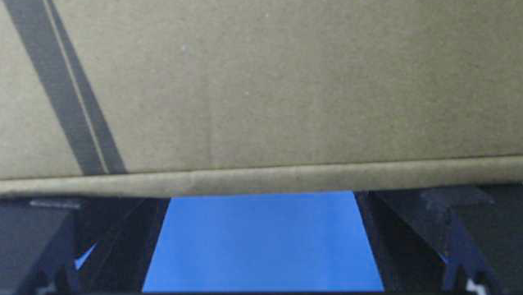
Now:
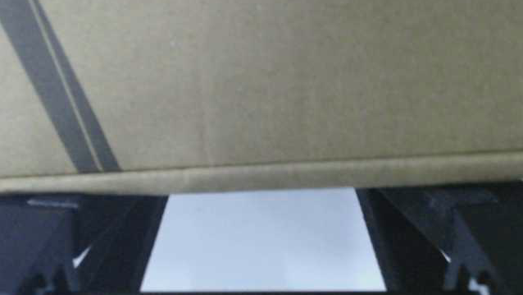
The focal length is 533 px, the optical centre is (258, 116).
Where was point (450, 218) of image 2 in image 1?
on the gripper
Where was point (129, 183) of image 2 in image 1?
moved
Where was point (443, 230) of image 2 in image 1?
on the gripper
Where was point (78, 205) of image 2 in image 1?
on the gripper
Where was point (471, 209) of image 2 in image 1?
on the gripper
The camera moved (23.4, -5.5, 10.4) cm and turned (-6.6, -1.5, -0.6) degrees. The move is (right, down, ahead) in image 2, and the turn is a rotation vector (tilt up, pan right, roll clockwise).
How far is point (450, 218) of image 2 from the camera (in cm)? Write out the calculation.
Same point in image 1: it moves with the camera, so can't triangulate
Depth ≈ 9.1 cm
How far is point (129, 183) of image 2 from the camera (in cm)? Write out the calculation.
Same point in image 1: it moved, so can't triangulate
Depth ≈ 9.6 cm
